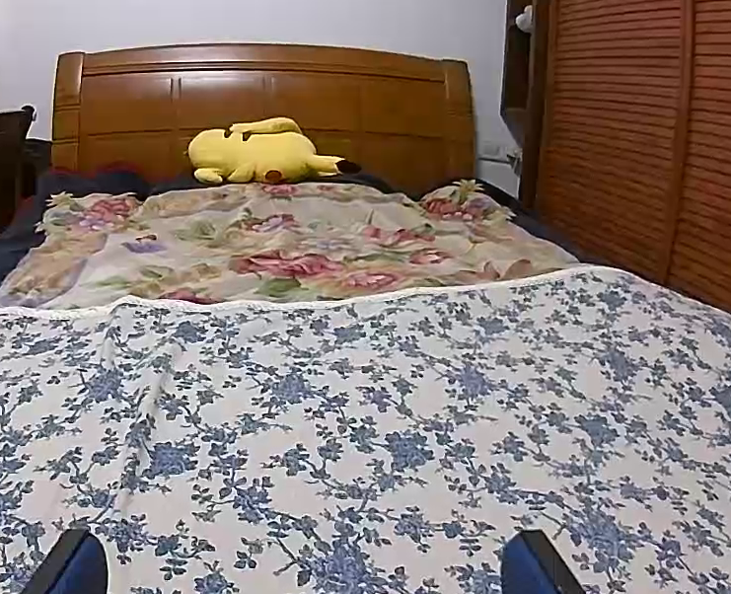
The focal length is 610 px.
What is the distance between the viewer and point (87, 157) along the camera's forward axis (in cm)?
175.3

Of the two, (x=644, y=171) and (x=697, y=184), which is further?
(x=644, y=171)

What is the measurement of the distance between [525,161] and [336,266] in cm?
89.4

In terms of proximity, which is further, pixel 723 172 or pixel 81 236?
pixel 81 236

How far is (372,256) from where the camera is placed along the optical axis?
1275 mm

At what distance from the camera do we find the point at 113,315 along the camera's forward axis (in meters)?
0.825

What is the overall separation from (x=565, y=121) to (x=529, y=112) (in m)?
0.167

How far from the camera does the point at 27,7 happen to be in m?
1.659

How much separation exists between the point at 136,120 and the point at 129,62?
209 mm

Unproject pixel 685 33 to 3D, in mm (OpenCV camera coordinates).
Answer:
(697, -592, 1104)

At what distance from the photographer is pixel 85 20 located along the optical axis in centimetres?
173.0

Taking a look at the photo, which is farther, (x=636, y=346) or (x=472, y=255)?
(x=472, y=255)

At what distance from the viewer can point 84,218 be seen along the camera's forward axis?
1.442 meters

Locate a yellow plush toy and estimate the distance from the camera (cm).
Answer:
[259,156], 174.5 cm

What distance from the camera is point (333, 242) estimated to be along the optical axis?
1375 mm

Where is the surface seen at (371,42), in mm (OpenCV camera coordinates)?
(36, -881, 1978)

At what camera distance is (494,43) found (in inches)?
81.44

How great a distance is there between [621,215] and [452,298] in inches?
27.36

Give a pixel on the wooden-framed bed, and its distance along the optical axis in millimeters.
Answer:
(259, 97), 1866 millimeters
